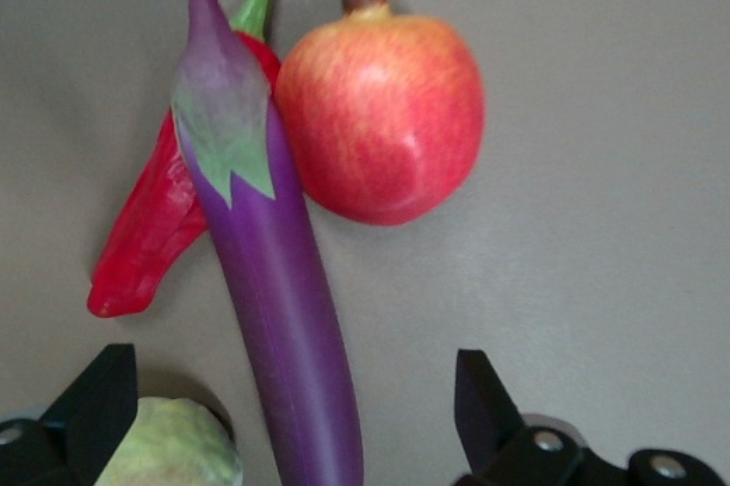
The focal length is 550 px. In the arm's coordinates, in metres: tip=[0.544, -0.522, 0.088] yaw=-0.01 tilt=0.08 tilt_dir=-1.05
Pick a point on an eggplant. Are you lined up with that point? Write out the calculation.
Eggplant: at (276, 297)
Spot straight below the gripper: (298, 337)
Offset right in the image: about -0.007 m
Offset up in the image: about 0.017 m
Image right, in the arm's axes = (cos(yaw), sin(yaw)) = (cos(-0.01), sin(-0.01)) = (1.000, -0.010)
Image up, in the arm's axes = (-sin(yaw), cos(yaw)) = (0.010, 1.000)
Move = offset right * image right + offset up * image up = -0.007 * (1.000, -0.010) + 0.017 * (0.010, 1.000) = (-0.007, 0.017) m
Goal = tip + move = (0.544, -0.522) + (-0.007, 0.017) = (0.537, -0.505) m
Length of the move = sqrt((-0.007)^2 + 0.017^2) = 0.018 m
Lined up (within 0.02 m)? 0.018 < 0.02, so yes
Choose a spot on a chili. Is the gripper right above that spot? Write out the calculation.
Chili: at (153, 234)
Spot straight below the gripper: (298, 337)
Offset right in the image: about -0.056 m
Offset up in the image: about 0.033 m
Image right, in the arm's axes = (cos(yaw), sin(yaw)) = (cos(-0.01), sin(-0.01)) = (1.000, -0.010)
Image up, in the arm's axes = (-sin(yaw), cos(yaw)) = (0.010, 1.000)
Move = offset right * image right + offset up * image up = -0.056 * (1.000, -0.010) + 0.033 * (0.010, 1.000) = (-0.056, 0.034) m
Goal = tip + move = (0.544, -0.522) + (-0.056, 0.034) = (0.488, -0.488) m
Length of the move = sqrt((-0.056)^2 + 0.034^2) = 0.066 m
Lined up (within 0.02 m)? 0.066 >= 0.02, so no
